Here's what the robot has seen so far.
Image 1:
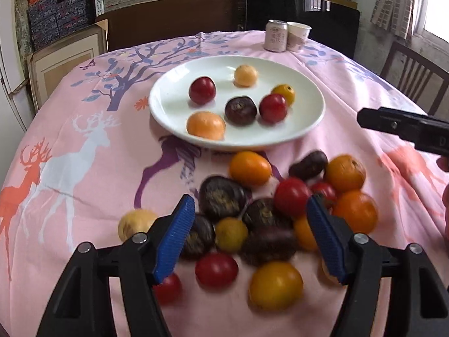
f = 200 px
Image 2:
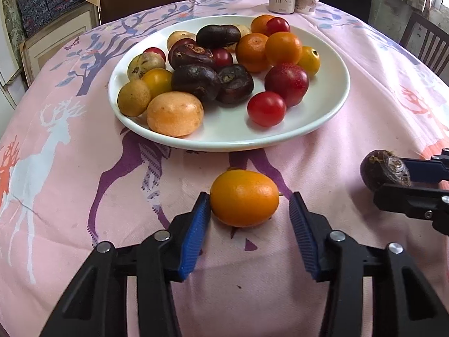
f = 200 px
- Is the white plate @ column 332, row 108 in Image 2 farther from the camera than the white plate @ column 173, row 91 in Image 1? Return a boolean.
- False
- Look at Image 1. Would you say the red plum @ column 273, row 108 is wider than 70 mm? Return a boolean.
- False
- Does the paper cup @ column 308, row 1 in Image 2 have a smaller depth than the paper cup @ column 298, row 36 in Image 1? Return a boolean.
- True
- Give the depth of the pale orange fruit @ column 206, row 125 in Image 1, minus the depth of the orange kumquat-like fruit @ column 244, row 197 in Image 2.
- 105 mm
